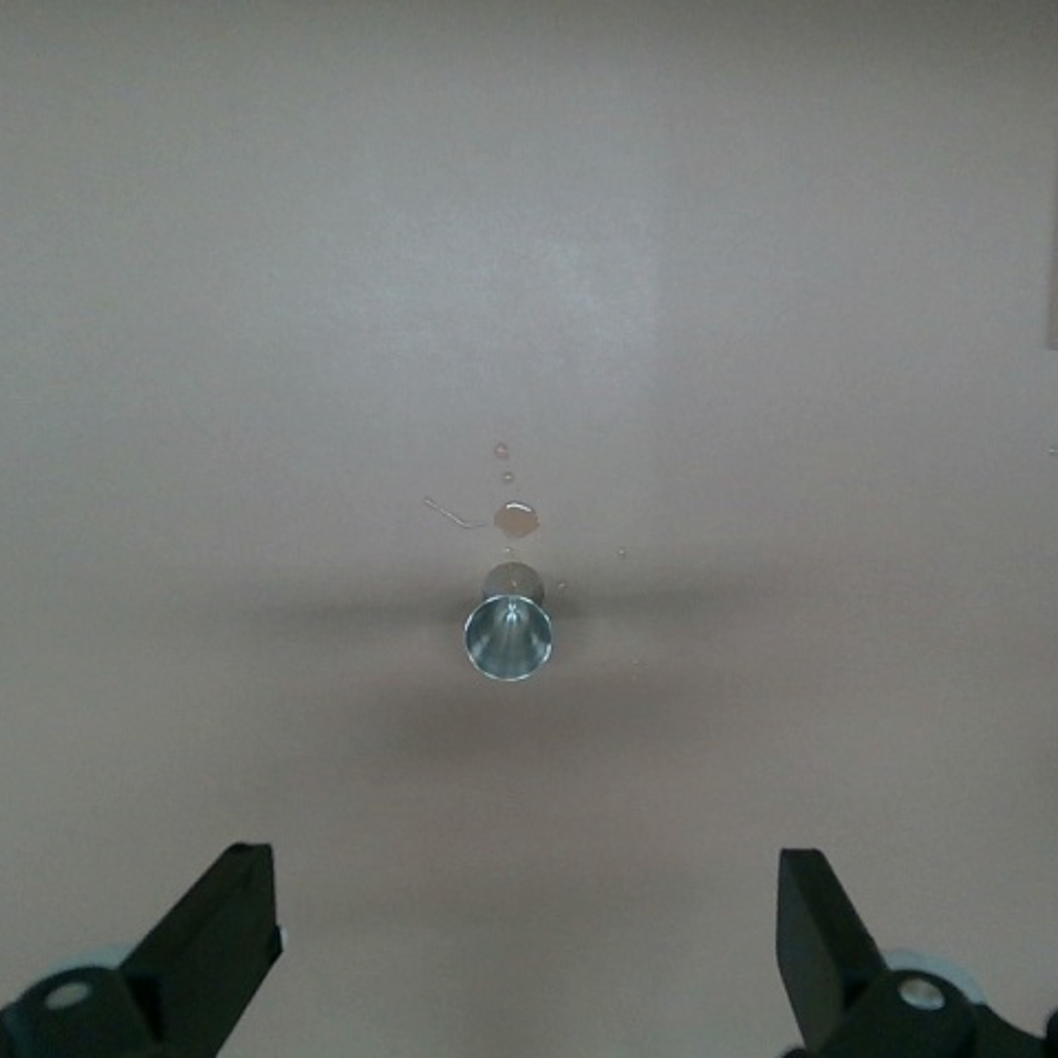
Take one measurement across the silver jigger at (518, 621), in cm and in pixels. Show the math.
Physical size: about 4.7 cm
Edge pixels: (466, 621), (549, 621)
Size in the image = 549 - 466 = 83 px
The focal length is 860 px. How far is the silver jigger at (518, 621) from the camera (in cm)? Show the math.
Distance from the camera = focal length * physical size / size in the image = 860 * 4.7 / 83 = 48.7 cm
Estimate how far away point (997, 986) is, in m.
0.650
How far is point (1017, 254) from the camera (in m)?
0.562
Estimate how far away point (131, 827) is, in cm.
57.6
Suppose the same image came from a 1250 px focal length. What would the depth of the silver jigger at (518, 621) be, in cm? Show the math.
Distance from the camera = focal length * physical size / size in the image = 1250 * 4.7 / 83 = 70.8 cm
